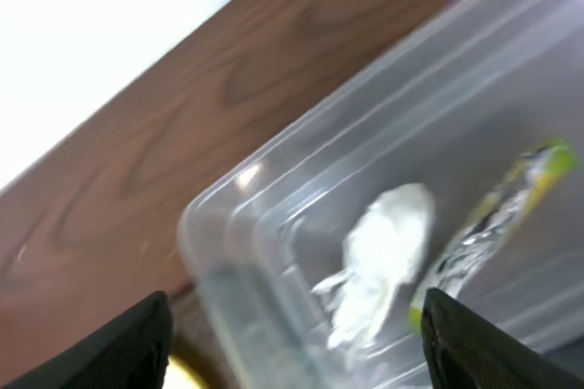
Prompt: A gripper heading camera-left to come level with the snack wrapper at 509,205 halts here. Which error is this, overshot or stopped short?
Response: Overshot.

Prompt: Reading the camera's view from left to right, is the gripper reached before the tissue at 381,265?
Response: Yes.

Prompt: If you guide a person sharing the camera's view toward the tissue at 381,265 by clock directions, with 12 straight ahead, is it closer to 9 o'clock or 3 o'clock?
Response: 3 o'clock.

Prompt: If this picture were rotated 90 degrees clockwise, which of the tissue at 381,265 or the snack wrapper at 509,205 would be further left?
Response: The tissue.

